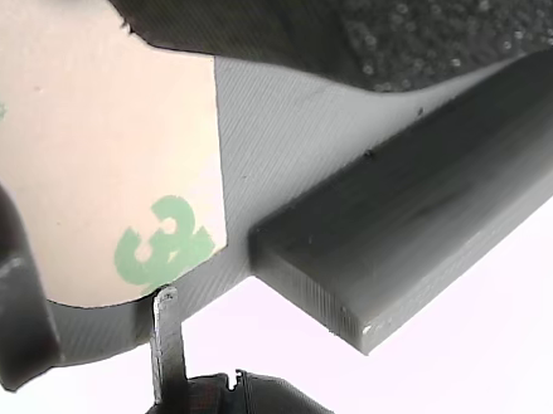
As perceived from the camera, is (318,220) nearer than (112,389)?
Yes

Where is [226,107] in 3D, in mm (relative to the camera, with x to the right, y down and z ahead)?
(-6, -12, 102)

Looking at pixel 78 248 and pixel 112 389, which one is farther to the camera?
pixel 112 389

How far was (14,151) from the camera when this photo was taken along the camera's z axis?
8.0 centimetres

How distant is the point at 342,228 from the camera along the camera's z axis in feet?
0.385

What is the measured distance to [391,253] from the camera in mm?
114

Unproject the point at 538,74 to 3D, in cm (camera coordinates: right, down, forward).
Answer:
(4.6, -2.4, 14.7)

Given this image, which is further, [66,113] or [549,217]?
[549,217]

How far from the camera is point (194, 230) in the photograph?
106mm

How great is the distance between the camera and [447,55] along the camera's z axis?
63 millimetres

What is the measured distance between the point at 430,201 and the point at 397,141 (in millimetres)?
14

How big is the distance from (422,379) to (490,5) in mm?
283

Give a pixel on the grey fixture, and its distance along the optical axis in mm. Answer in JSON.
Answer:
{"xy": [450, 210], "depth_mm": 121}

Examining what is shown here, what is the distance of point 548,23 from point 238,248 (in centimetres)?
6.4

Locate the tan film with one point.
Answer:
(83,154)

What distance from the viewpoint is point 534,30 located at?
0.062 m

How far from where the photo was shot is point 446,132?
0.438 feet

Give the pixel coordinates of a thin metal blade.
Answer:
(169, 336)

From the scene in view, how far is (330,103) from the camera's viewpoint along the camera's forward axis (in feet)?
0.382

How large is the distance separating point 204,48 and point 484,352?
0.321 meters
